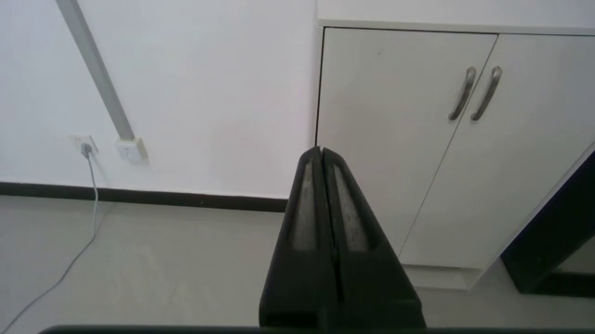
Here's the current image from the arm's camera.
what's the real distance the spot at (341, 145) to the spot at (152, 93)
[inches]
21.3 inches

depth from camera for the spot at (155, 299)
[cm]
86.6 centimeters

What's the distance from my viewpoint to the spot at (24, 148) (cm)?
95.4 centimeters

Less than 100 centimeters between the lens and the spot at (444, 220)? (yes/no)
yes

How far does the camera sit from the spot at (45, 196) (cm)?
109.7 centimeters

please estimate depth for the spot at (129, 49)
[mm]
718 millimeters

